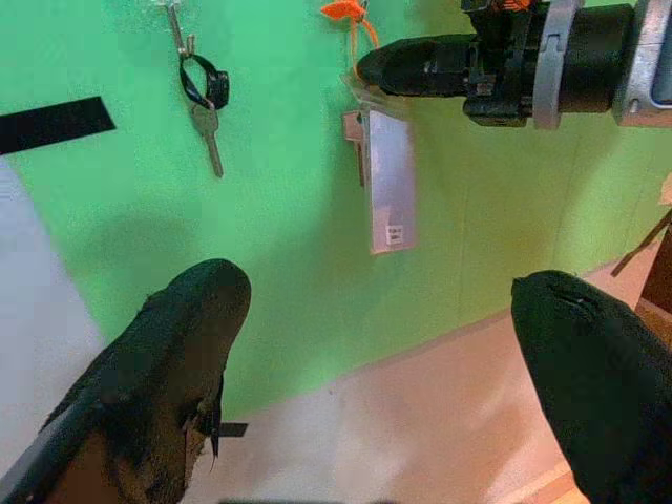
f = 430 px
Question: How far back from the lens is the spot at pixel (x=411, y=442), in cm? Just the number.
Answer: 47.9

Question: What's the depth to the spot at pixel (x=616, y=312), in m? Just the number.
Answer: 0.073

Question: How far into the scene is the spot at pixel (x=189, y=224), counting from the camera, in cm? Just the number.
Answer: 25.5

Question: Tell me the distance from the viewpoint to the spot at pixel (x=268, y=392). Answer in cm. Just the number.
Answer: 34.9

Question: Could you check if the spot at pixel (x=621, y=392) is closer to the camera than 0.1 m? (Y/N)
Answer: Y

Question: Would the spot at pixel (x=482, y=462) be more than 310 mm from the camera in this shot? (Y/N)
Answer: Y

